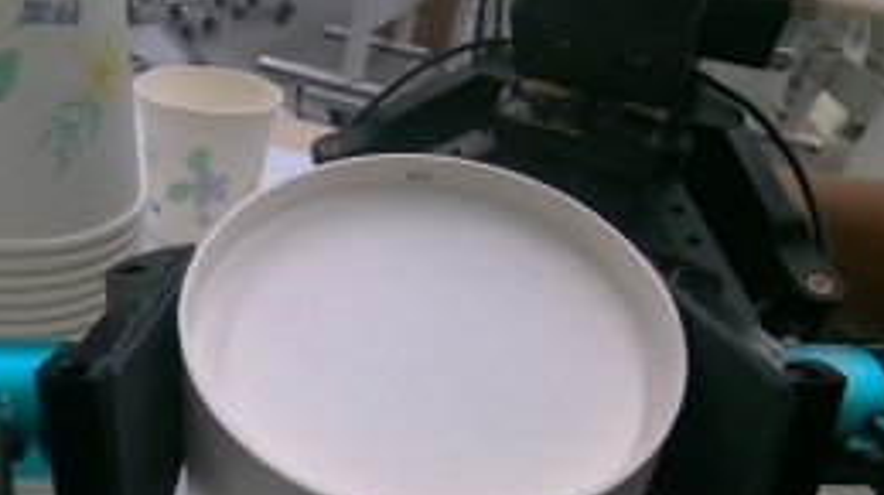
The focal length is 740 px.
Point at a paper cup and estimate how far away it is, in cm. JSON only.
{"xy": [431, 322], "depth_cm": 9.0}
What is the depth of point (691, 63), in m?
0.169
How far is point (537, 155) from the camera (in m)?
0.192
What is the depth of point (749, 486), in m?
0.078
